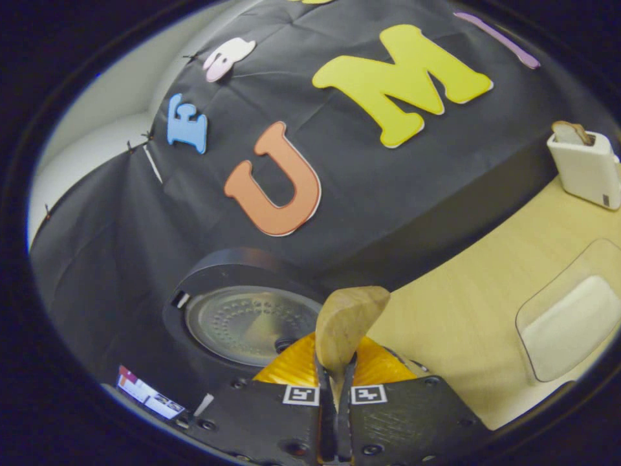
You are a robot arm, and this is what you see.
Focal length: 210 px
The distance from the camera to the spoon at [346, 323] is 9.1 centimetres.
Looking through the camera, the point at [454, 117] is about 33.4 centimetres away.
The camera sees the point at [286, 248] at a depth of 69.1 centimetres.
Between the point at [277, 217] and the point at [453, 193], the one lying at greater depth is the point at [277, 217].
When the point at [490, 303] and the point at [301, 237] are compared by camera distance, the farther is the point at [301, 237].
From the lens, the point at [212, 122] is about 58.3 centimetres away.
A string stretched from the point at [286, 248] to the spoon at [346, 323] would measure 60.8 centimetres.
